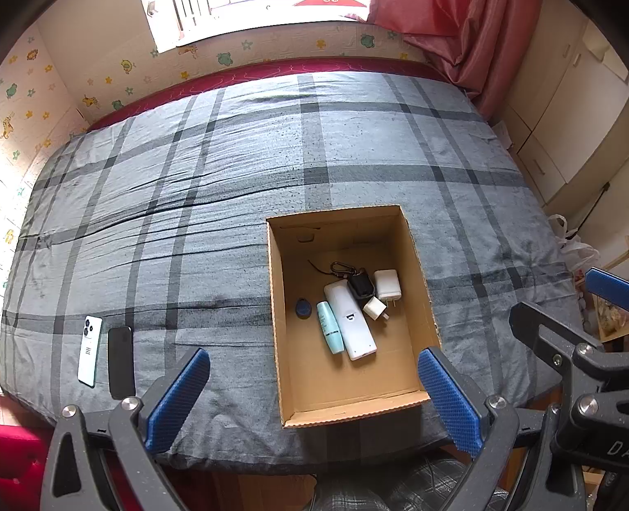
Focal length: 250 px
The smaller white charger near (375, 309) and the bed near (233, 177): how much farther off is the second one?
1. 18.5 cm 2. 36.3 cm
1. 18.5 cm
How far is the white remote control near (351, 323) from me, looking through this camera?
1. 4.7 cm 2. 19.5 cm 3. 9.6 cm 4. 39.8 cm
4. 39.8 cm
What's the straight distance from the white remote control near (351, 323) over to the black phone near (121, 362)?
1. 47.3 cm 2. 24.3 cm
1. 47.3 cm
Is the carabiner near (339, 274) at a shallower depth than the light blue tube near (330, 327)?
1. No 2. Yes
1. No
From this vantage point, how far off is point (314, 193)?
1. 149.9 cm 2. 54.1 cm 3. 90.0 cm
2. 54.1 cm
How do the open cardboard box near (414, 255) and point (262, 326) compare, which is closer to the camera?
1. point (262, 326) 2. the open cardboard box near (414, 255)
2. the open cardboard box near (414, 255)
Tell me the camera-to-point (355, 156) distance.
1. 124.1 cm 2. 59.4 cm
2. 59.4 cm
